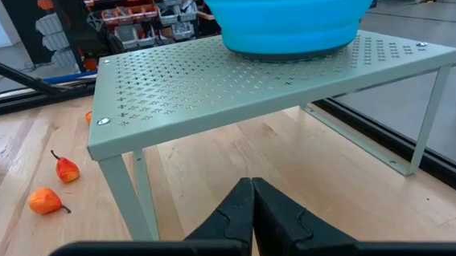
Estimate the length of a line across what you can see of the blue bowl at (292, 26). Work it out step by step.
True size ≈ 13.0 cm
Edges: (220, 27), (358, 27)
Size in the image = 358 − 220 = 138 px
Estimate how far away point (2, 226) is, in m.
0.32
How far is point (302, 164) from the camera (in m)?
0.35
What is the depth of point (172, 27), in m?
2.21
